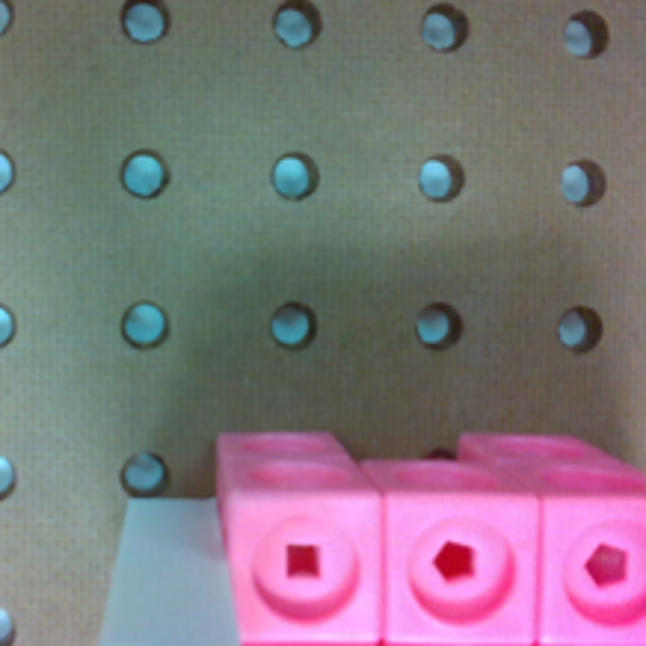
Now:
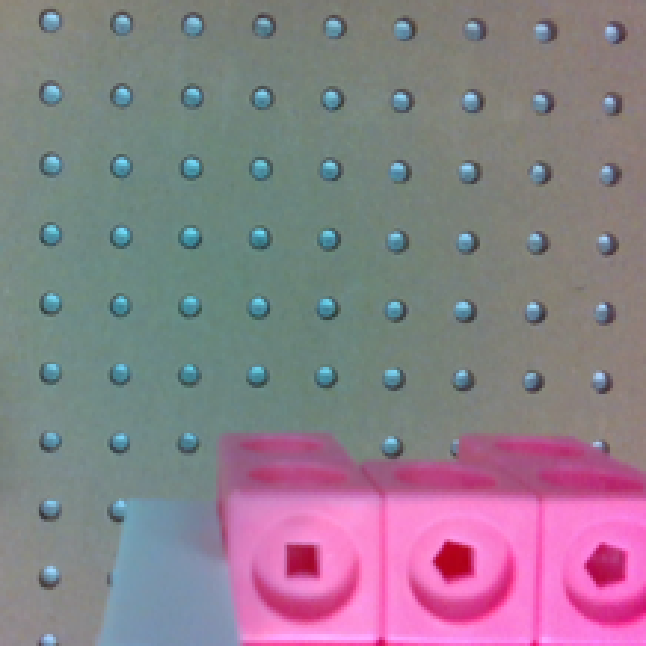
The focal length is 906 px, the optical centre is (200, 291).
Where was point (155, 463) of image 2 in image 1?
out of view
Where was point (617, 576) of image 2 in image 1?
moved
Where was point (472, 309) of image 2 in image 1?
out of view
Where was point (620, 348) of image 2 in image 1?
out of view
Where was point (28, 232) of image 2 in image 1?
out of view
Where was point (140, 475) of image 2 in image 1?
out of view
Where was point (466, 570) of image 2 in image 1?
moved
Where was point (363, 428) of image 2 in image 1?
hidden
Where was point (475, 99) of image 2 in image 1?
out of view
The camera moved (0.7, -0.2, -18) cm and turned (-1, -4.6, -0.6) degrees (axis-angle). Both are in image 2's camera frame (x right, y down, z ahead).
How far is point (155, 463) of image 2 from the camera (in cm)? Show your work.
Same point in image 1: out of view, so can't triangulate
Estimated depth: about 33.7 cm
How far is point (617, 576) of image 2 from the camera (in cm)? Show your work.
Same point in image 1: it moved, so can't triangulate
Estimated depth: about 11.6 cm
